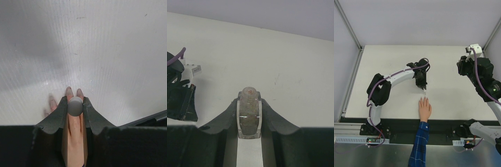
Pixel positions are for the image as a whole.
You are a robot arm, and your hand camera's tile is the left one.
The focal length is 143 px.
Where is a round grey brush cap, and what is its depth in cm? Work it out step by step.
Location: (75, 107)
Opposite edges: (75, 96), (75, 116)
Apparent size = 116 - 96 = 20 px
Actual size ≈ 1.8 cm
Distance = focal length × actual size / apparent size = 143 × 1.8 / 20 = 12.9 cm
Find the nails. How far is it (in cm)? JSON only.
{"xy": [69, 90], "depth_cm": 20.8}
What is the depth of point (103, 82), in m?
0.225
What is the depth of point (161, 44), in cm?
21.1
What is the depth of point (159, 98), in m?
0.322
